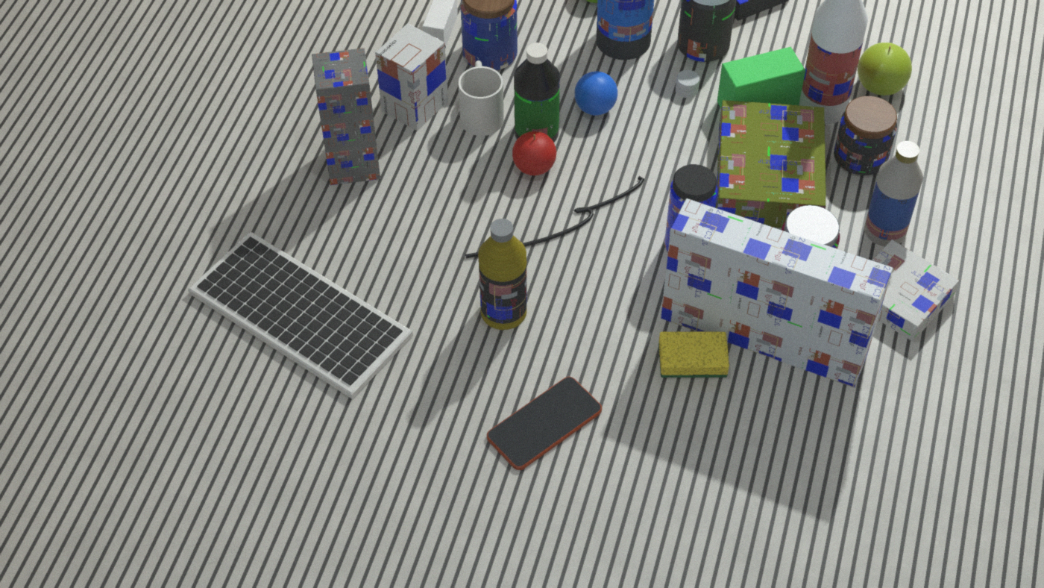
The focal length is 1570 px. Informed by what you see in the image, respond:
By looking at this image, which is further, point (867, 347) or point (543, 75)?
point (543, 75)

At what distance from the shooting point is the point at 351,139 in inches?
89.47

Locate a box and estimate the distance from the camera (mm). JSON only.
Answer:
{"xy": [412, 76], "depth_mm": 2317}

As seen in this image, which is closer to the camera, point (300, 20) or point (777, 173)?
point (777, 173)

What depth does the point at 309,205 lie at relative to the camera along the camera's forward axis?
232.1cm

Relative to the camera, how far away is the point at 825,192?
2.256 m

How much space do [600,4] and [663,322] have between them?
0.555m

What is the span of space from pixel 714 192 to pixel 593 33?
49.1 centimetres

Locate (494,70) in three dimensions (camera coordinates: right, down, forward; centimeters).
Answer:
(-4.2, -33.7, 237.4)

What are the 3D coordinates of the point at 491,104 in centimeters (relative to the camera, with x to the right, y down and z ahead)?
(-4.5, -28.3, 235.6)

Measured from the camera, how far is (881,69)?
94.27 inches

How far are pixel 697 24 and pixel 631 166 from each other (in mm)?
256

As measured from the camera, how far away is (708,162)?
2368 millimetres

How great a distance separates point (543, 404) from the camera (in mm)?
2099

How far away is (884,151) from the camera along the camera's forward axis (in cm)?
231.1

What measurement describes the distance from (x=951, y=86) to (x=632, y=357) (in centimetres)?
73.1

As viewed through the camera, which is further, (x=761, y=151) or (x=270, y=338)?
(x=761, y=151)

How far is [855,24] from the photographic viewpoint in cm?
226.1
